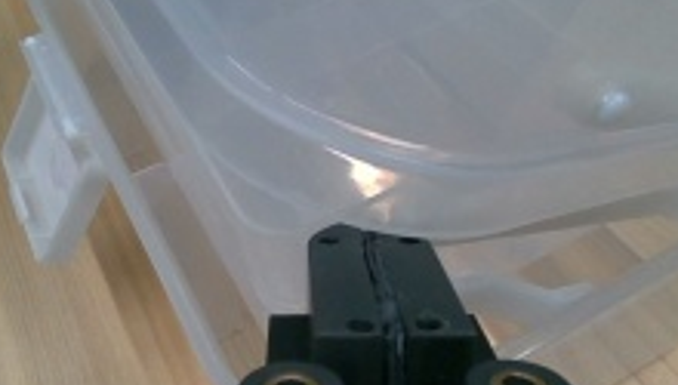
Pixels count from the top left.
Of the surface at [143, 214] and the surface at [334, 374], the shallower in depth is the surface at [334, 374].
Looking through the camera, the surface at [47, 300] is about 11.3 in away.
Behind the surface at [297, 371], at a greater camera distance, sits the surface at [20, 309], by 8.3 in.
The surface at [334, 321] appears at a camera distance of 3.2 in.
